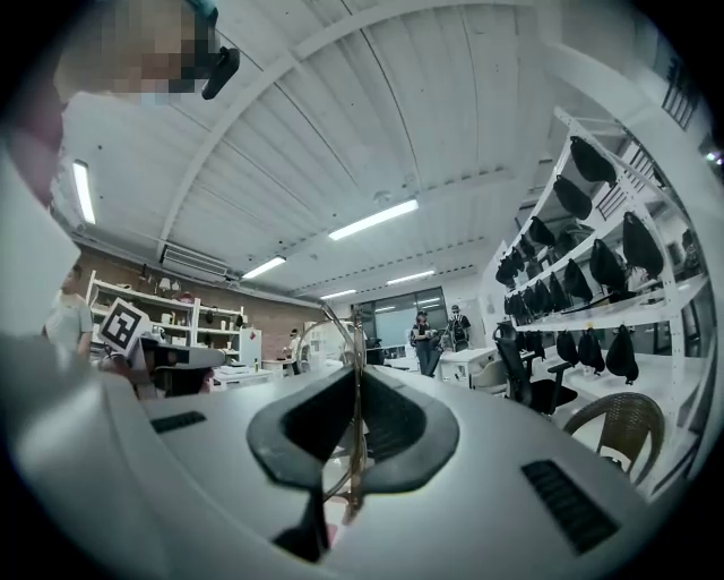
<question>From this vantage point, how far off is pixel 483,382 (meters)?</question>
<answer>1.356 m</answer>
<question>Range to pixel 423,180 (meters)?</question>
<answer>1.864 m</answer>
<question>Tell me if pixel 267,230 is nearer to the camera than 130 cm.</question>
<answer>no</answer>
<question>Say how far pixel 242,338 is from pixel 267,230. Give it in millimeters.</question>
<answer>2452 mm</answer>
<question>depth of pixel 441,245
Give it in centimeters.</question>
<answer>344.6 cm</answer>
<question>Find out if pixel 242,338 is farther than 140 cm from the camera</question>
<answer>yes</answer>
